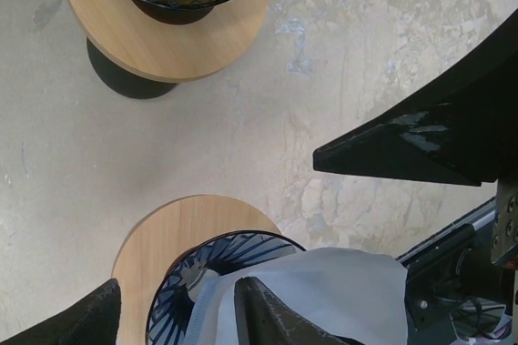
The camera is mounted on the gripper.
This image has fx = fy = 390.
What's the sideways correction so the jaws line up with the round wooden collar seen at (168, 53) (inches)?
left 0.5 inches
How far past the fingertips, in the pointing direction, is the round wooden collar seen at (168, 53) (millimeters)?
136 millimeters
